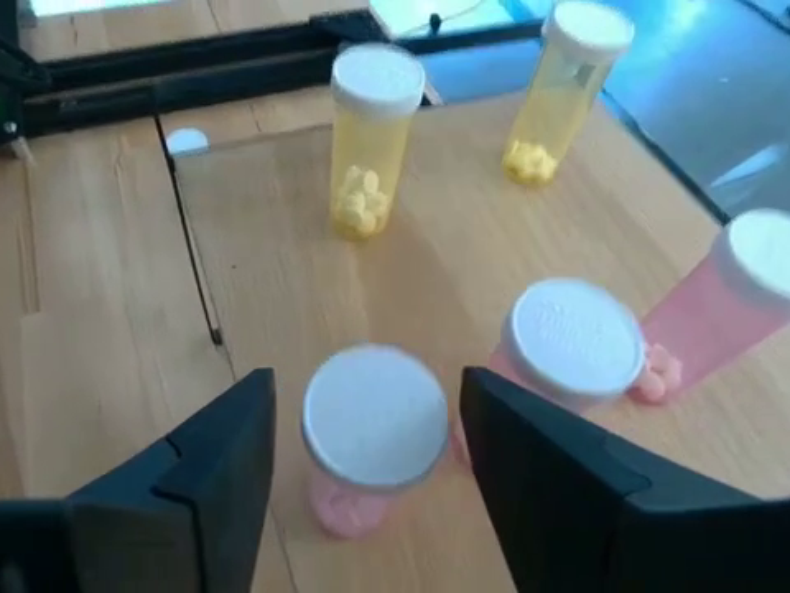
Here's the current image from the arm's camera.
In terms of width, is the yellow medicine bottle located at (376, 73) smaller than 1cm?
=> No
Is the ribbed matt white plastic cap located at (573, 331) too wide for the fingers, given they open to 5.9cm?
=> No
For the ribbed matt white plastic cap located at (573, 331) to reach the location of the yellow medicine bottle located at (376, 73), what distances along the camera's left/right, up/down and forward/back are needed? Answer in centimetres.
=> 3.5cm left, then 7.1cm up, then 4.7cm forward
